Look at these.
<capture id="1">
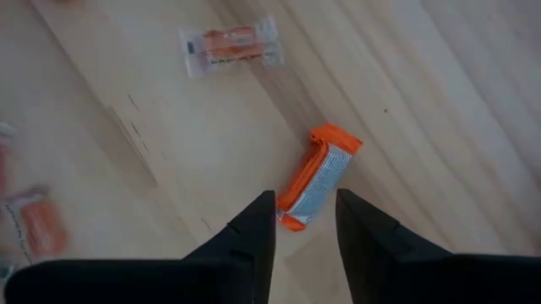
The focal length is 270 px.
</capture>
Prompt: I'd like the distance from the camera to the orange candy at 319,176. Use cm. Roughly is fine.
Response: 20

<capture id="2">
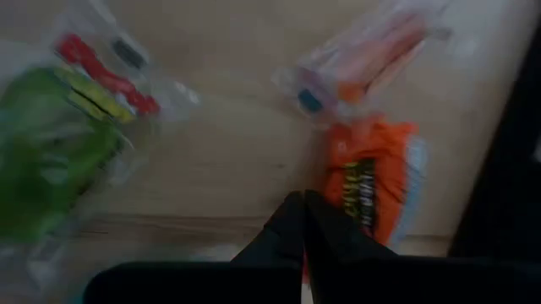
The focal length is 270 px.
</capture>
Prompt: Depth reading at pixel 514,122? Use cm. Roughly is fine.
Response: 15

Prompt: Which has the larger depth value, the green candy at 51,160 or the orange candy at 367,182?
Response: orange candy

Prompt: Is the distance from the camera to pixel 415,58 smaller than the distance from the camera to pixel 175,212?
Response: no

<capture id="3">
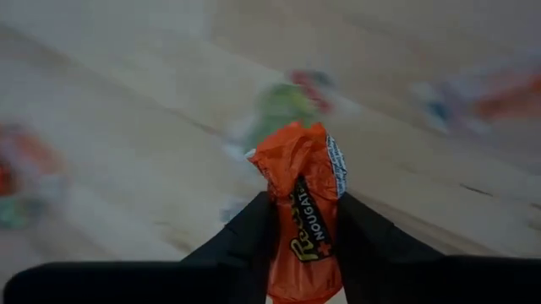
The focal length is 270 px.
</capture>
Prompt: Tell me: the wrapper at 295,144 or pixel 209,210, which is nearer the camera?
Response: wrapper at 295,144

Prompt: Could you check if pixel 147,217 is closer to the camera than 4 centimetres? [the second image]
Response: no

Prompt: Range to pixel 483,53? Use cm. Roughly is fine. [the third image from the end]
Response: 22

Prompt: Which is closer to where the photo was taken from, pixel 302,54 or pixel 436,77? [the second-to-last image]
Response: pixel 302,54

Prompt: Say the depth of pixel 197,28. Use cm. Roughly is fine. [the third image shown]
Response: 16

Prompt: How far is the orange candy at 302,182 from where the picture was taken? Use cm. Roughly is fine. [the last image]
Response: 9

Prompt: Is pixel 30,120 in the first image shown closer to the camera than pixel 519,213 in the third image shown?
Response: no

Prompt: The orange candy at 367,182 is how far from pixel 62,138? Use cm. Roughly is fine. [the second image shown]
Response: 10

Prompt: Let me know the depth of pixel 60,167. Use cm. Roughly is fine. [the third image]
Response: 23

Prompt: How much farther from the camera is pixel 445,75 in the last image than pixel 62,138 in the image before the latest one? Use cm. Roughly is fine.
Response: 5

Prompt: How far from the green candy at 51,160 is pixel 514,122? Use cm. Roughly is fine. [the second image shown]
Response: 21

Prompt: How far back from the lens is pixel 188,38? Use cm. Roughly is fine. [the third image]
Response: 17

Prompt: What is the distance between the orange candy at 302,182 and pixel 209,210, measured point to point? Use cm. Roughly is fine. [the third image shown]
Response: 11

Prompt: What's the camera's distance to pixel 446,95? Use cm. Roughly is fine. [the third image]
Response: 12

